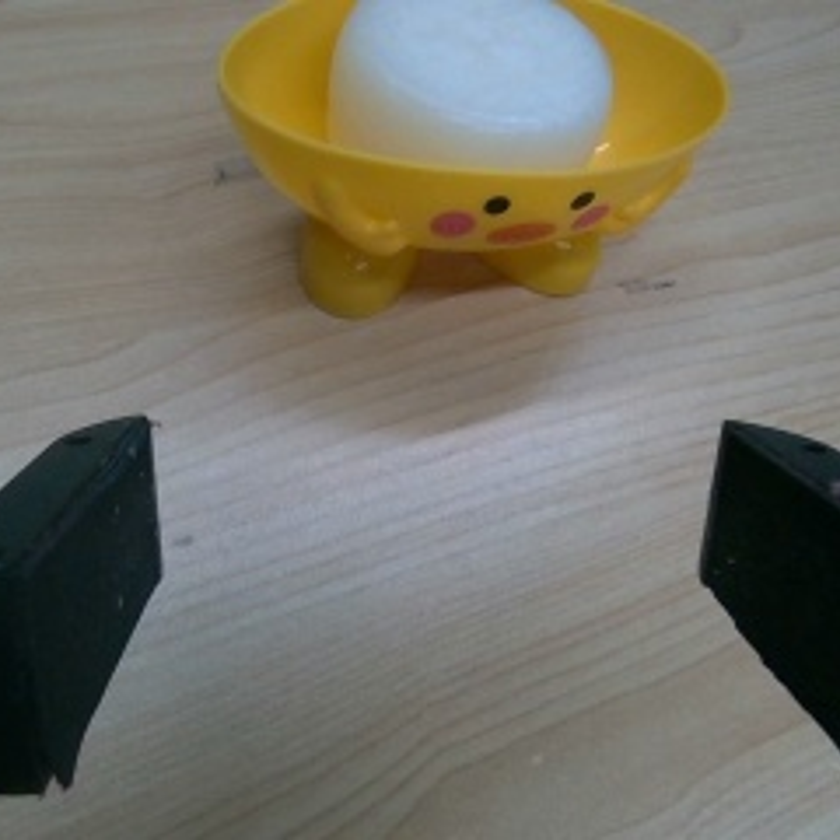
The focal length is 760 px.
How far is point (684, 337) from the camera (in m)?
0.220
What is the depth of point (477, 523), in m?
0.179
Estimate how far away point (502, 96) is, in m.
0.161
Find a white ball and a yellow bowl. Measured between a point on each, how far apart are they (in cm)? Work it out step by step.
White ball: pixel (474, 78), depth ≈ 16.2 cm
Yellow bowl: pixel (390, 204), depth ≈ 16.4 cm
Gap in the image plane ≈ 3.2 cm
Depth gap = 16.4 - 16.2 = 0.2 cm
Distance = √(gap in the image plane² + depth gap²) = √(3.2² + 0.2²) = 3.2 cm
